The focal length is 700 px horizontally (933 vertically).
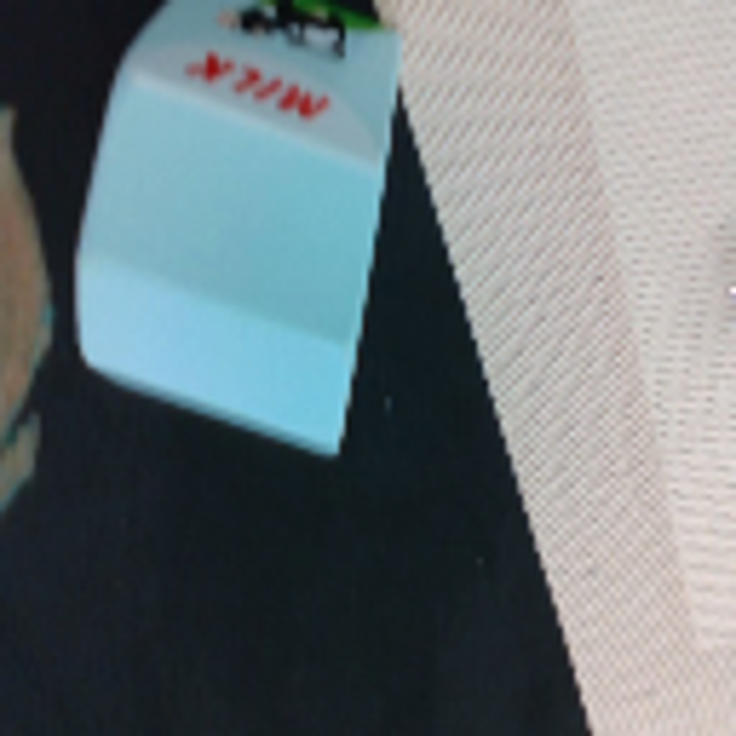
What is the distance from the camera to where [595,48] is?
0.16 meters

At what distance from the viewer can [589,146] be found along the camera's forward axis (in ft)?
0.55

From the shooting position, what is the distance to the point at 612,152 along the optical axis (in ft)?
0.56

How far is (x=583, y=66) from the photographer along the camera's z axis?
0.16m

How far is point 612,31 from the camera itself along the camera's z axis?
0.518ft

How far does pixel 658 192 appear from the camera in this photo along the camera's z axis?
0.570ft

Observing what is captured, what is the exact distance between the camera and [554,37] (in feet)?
0.52

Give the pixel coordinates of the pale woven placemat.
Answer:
(589, 376)
